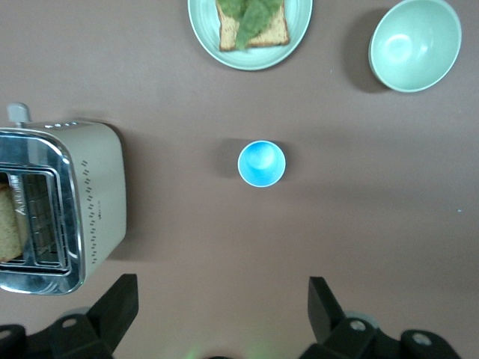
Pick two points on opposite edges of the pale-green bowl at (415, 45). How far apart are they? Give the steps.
True span ≈ 13.1 cm
Opposite edges: (370, 45), (459, 45)
Span in pixels = 459 - 370 = 89 px
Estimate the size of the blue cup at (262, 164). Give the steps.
True span ≈ 8.1 cm
Opposite edges: (238, 164), (285, 164)
Span in pixels = 285 - 238 = 47 px
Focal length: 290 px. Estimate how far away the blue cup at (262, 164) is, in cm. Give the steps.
Depth = focal length · true span / span in pixels = 290 · 8.1 / 47 = 50.0 cm
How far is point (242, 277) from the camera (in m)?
0.625
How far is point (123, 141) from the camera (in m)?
0.551
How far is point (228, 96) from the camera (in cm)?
52.5
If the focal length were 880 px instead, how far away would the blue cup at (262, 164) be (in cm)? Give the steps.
Depth = focal length · true span / span in pixels = 880 · 8.1 / 47 = 151.7 cm
